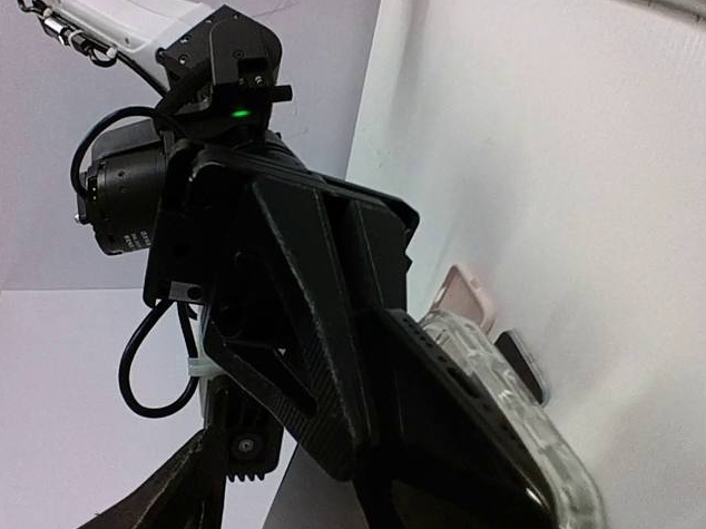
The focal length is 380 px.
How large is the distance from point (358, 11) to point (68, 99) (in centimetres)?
55.2

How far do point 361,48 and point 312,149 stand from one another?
222 millimetres

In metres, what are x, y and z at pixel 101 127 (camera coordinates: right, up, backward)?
(-0.144, 0.078, -0.175)

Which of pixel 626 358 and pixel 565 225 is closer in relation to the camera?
pixel 626 358

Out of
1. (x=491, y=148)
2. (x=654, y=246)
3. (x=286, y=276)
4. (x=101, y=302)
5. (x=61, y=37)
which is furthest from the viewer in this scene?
(x=101, y=302)

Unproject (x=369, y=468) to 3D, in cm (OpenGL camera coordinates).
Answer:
(0.4, -4.7, -7.9)

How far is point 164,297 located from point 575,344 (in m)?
0.24

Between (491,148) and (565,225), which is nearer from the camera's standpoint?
(565,225)

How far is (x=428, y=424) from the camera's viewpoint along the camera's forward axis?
0.223 ft

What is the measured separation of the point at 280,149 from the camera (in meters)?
0.16

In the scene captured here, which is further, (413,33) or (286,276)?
(413,33)

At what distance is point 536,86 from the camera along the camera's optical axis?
0.796ft

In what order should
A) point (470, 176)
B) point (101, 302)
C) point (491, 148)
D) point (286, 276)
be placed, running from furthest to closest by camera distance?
point (101, 302) → point (470, 176) → point (491, 148) → point (286, 276)

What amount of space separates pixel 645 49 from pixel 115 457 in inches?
34.01

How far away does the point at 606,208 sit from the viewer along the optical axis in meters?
0.20

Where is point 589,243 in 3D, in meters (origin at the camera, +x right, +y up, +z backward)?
(0.152, 0.013, -0.211)

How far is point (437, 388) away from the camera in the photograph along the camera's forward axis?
0.07 meters

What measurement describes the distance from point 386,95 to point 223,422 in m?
0.50

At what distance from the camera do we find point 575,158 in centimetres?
21.7

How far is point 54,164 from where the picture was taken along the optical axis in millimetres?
583

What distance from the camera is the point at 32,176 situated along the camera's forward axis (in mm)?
580

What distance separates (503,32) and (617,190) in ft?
0.57

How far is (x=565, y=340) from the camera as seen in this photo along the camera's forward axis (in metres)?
0.23
